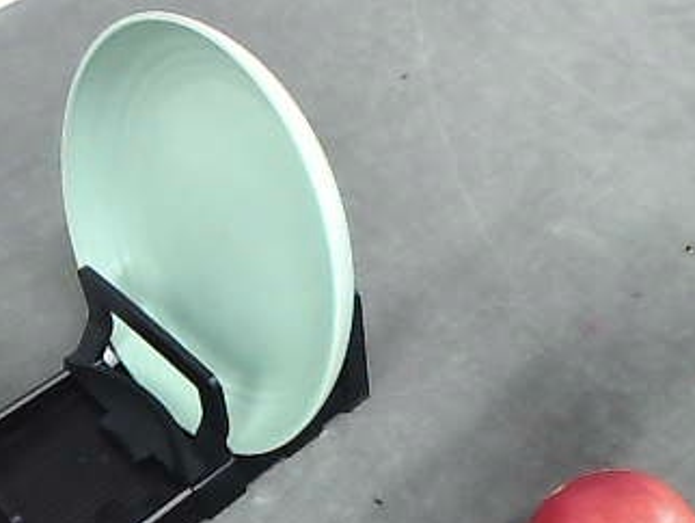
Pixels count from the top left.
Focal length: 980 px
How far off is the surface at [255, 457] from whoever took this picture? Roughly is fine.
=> 48 centimeters.
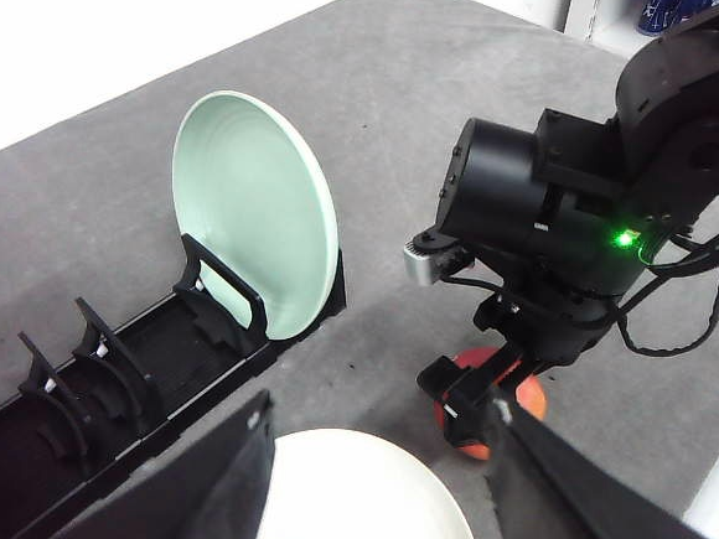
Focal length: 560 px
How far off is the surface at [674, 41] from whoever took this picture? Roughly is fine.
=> 23 centimeters.
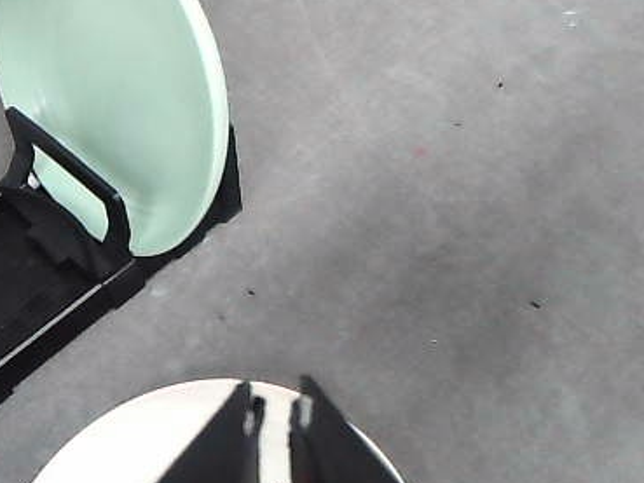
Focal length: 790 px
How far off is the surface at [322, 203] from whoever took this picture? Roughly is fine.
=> 52 centimeters.
